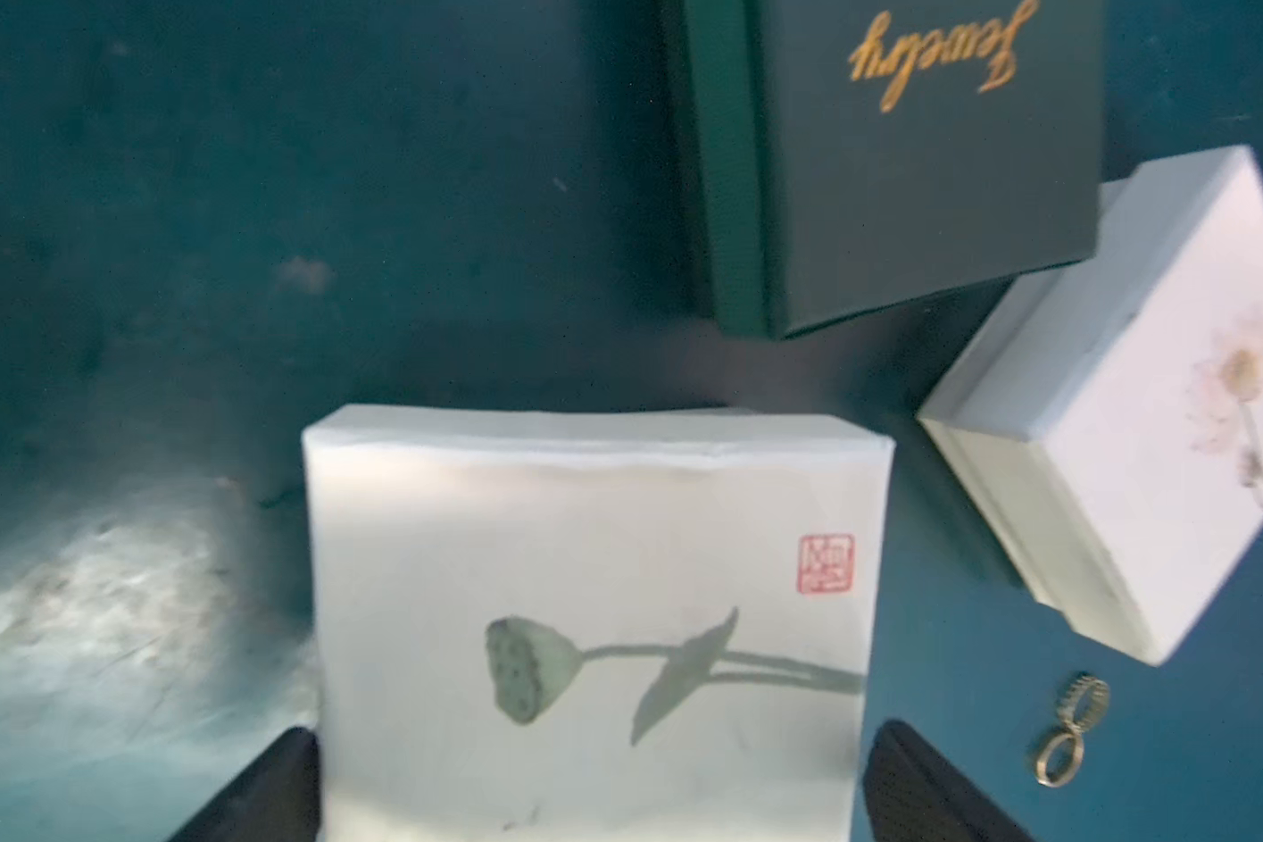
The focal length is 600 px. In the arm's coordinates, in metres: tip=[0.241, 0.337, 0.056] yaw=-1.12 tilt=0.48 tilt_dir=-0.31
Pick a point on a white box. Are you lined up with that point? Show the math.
White box: at (596, 591)
Spot straight below the gripper: (582, 779)
Offset right in the picture ≈ 0.002 m
Offset up in the picture ≈ 0.029 m
Picture right, in the arm's axes = (cos(yaw), sin(yaw)) = (cos(-1.12), sin(-1.12)) = (0.436, -0.900)
Picture up, in the arm's axes = (-sin(yaw), cos(yaw)) = (0.900, 0.436)
Move = offset right · picture right + offset up · picture up = 0.002 · (0.436, -0.900) + 0.029 · (0.900, 0.436) = (0.027, 0.011) m
Goal = tip + move = (0.241, 0.337) + (0.027, 0.011) = (0.268, 0.348) m
Distance to move = √(0.027² + 0.011²) = 0.029 m
Lined up (within 0.02 m)? 0.029 ≥ 0.02, so no
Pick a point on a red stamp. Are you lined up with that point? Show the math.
Red stamp: at (828, 550)
Spot straight below the gripper: (582, 779)
Offset right in the picture ≈ 0.038 m
Offset up in the picture ≈ 0.034 m
Picture right, in the arm's axes = (cos(yaw), sin(yaw)) = (cos(-1.12), sin(-1.12)) = (0.436, -0.900)
Picture up, in the arm's axes = (-sin(yaw), cos(yaw)) = (0.900, 0.436)
Move = offset right · picture right + offset up · picture up = 0.038 · (0.436, -0.900) + 0.034 · (0.900, 0.436) = (0.047, -0.019) m
Goal = tip + move = (0.241, 0.337) + (0.047, -0.019) = (0.288, 0.318) m
Distance to move = √(0.047² + (-0.019)²) = 0.051 m
Lined up (within 0.02 m)? 0.051 ≥ 0.02, so no
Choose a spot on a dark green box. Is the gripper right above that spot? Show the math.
Dark green box: at (882, 55)
Spot straight below the gripper: (582, 779)
Offset right in the picture ≈ 0.058 m
Offset up in the picture ≈ 0.113 m
Picture right, in the arm's axes = (cos(yaw), sin(yaw)) = (cos(-1.12), sin(-1.12)) = (0.436, -0.900)
Picture up, in the arm's axes = (-sin(yaw), cos(yaw)) = (0.900, 0.436)
Move = offset right · picture right + offset up · picture up = 0.058 · (0.436, -0.900) + 0.113 · (0.900, 0.436) = (0.127, -0.003) m
Goal = tip + move = (0.241, 0.337) + (0.127, -0.003) = (0.368, 0.334) m
Distance to move = √(0.127² + (-0.003)²) = 0.127 m
Lined up (within 0.02 m)? 0.127 ≥ 0.02, so no
